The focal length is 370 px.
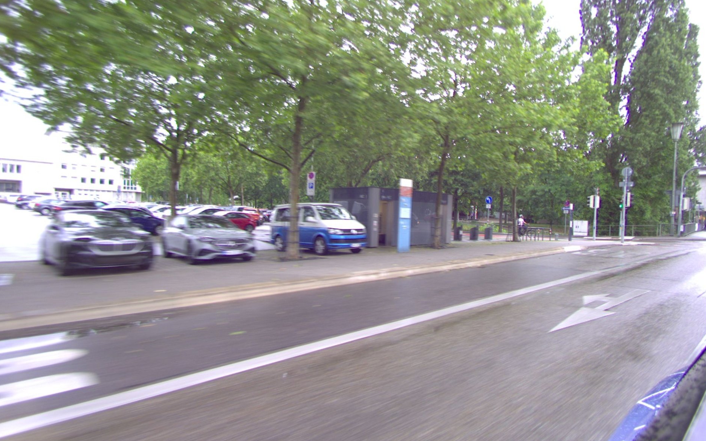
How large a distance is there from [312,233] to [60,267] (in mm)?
7565

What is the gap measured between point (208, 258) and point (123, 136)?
975cm

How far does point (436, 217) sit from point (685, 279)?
9.11 m

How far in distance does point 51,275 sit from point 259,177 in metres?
51.5

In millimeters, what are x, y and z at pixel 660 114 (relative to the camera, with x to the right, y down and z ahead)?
(24327, -8070, 29733)

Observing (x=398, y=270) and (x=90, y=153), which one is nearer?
(x=398, y=270)

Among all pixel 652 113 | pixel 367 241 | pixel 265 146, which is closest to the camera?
pixel 367 241

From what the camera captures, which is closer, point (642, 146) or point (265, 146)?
point (265, 146)

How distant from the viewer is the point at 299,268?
31.3ft

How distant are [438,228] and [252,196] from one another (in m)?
61.3

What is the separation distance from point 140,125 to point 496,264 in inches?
586

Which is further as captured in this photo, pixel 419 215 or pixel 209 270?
pixel 419 215

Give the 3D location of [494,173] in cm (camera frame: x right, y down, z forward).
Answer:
(757, -243, 2003)

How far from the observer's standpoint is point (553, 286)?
8.40 m

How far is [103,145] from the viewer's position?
57.5 ft

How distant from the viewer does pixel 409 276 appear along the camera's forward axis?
967 centimetres

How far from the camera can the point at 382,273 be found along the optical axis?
31.1 ft

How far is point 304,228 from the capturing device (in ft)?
46.8

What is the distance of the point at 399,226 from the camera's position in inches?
573

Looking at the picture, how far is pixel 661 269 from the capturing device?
11471 mm

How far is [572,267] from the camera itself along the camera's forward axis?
37.3 ft

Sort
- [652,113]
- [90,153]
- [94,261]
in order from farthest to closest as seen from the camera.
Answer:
[652,113] → [90,153] → [94,261]

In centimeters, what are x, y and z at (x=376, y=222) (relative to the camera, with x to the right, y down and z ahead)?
(105, 9, 1658)
